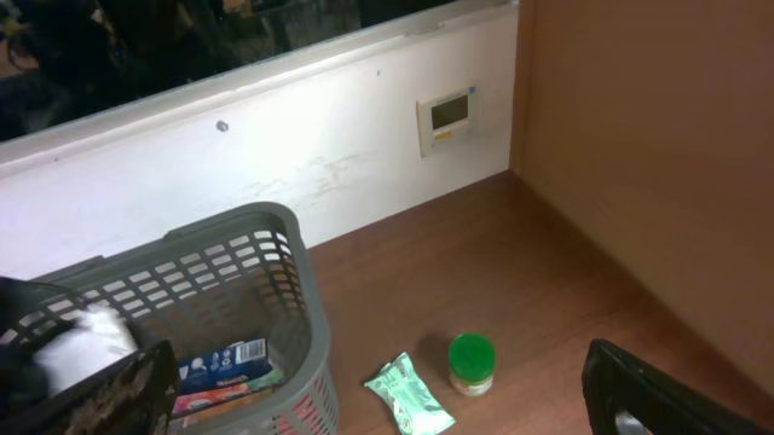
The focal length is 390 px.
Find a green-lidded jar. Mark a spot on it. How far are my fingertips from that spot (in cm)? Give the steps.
Where the fingertips would meet: pixel (382, 360), depth ≈ 9.5 cm
Green-lidded jar: pixel (472, 349), depth ≈ 56.1 cm
Ahead = object depth − fingertip depth = 56.1 − 9.5 = 46.6 cm
Right of the fingertips ≈ 12.7 cm
Down from the fingertips ≈ 15.7 cm
Total distance = √(ahead² + right² + down²) = √(46.6² + 12.7² + 15.7²) = 50.8 cm
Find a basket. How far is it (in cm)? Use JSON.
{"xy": [213, 288], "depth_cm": 61.5}
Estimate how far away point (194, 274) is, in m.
0.585
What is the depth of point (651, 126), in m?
0.567
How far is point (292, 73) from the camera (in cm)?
62.0
